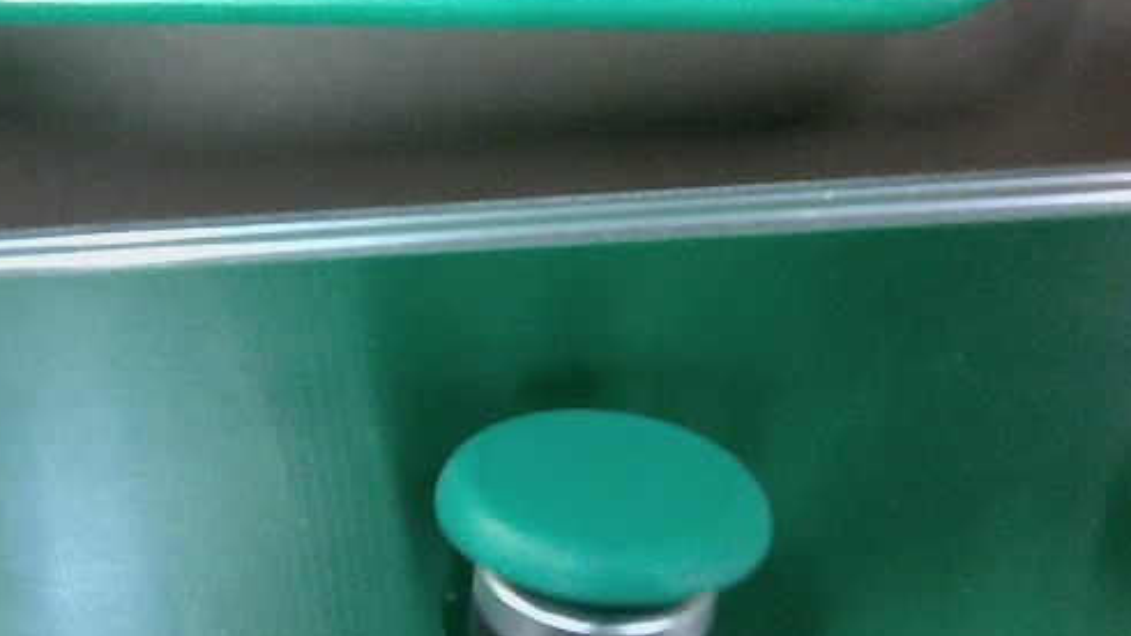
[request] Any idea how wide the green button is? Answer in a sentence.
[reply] My estimate is 4.1 cm.
